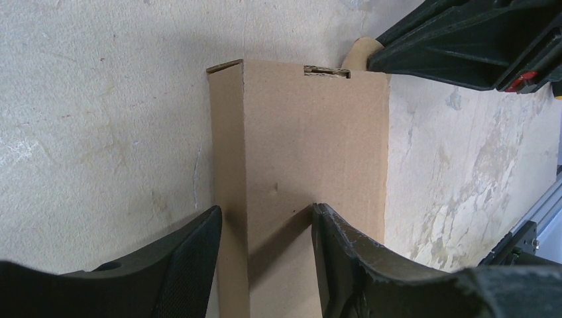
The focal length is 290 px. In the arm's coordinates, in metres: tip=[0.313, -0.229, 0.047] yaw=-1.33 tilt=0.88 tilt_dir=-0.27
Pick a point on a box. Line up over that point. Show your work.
Box: at (299, 115)
Where the gripper would land: (270, 208)
Gap right in the image ~ 0.007 m
Gap up in the image ~ 0.048 m
Image right, in the arm's axes = (cos(yaw), sin(yaw)) = (cos(-1.33), sin(-1.33)) = (0.238, -0.971)
Image up, in the arm's axes = (-sin(yaw), cos(yaw)) = (0.971, 0.238)
Move = gap right * image right + gap up * image up = 0.007 * (0.238, -0.971) + 0.048 * (0.971, 0.238) = (0.048, 0.005) m
Goal = tip + move = (0.313, -0.229) + (0.048, 0.005) = (0.361, -0.224) m
Distance to move = sqrt(0.048**2 + 0.005**2) = 0.048 m
Lined up to begin with (within 0.02 m)? 0.048 >= 0.02, so no
